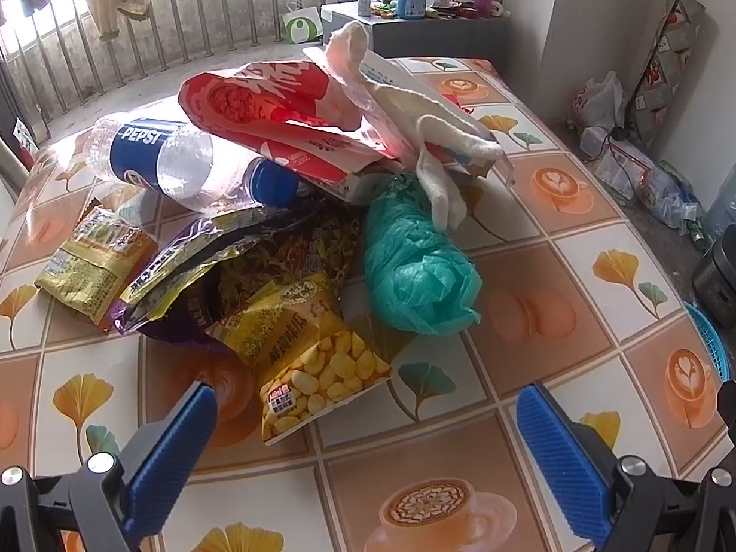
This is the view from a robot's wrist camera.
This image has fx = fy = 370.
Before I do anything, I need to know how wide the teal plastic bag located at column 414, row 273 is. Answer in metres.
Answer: 0.052 m.
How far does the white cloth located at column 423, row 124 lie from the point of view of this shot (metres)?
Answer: 0.206 m.
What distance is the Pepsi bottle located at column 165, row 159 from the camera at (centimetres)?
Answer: 22.8 cm.
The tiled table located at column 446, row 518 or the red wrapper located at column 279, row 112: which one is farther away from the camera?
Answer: The red wrapper.
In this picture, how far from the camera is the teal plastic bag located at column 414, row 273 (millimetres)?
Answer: 171 mm.
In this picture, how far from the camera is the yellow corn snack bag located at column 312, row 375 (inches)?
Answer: 6.4 in.
